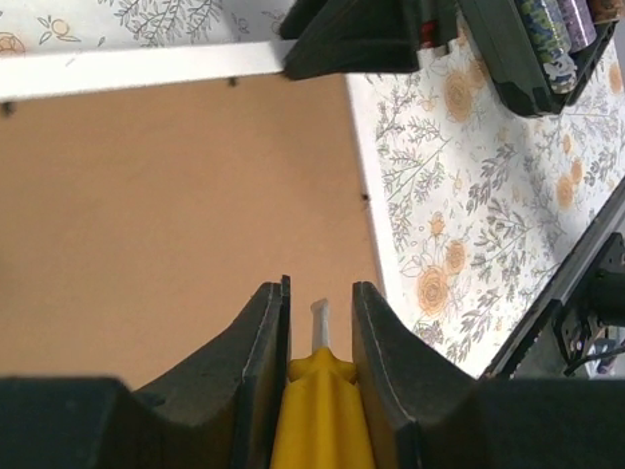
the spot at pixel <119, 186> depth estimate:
11.0 in
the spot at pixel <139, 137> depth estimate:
11.2 in
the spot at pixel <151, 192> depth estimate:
11.4 in
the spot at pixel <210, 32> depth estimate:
13.2 in
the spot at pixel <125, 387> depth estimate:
1.4 in
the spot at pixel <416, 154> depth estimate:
18.2 in
